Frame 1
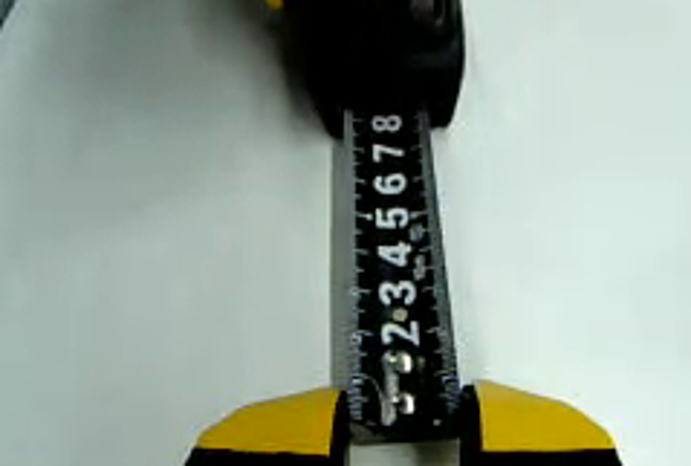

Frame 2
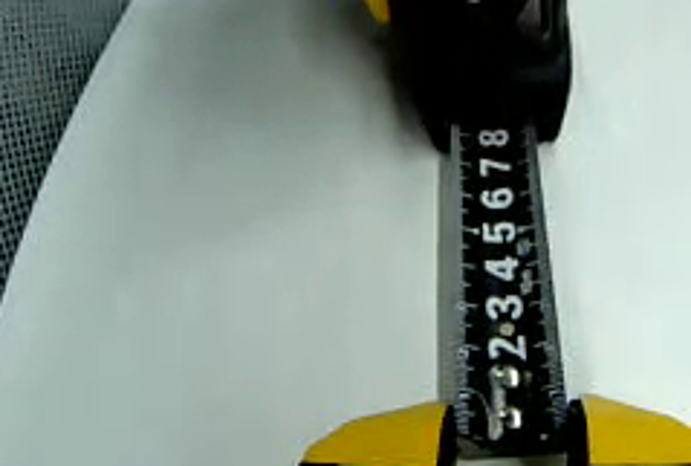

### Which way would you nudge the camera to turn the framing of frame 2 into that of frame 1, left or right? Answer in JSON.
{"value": "right"}

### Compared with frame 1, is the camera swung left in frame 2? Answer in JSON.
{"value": "yes"}

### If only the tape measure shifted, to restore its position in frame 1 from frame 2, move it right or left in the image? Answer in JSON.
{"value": "left"}

